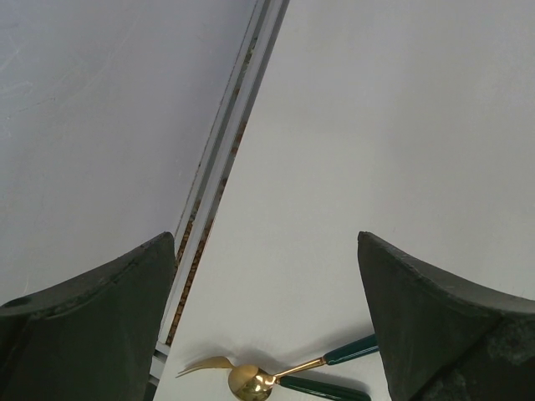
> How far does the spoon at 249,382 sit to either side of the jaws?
Left: 1.8cm
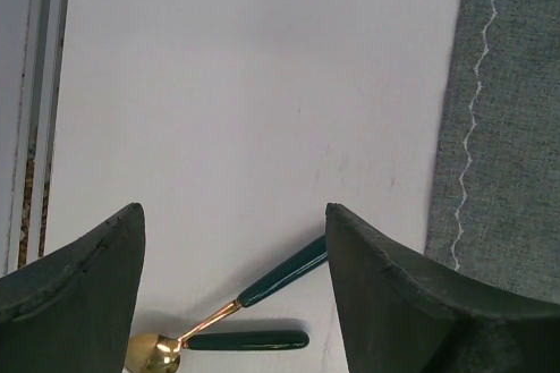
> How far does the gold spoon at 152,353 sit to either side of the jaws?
Left: 6.1cm
